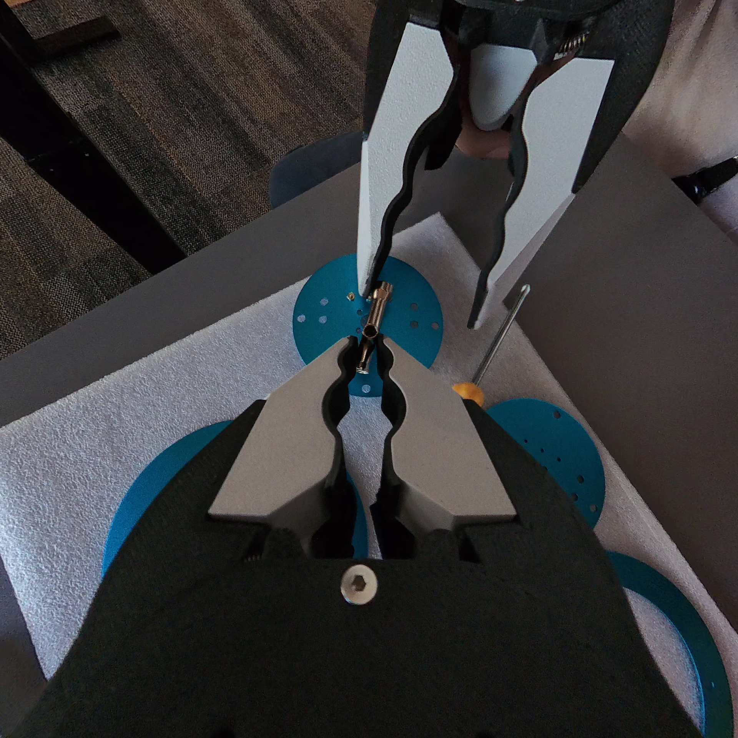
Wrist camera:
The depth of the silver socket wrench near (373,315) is 15cm.
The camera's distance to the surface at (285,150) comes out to 104cm.
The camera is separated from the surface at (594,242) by 21cm.
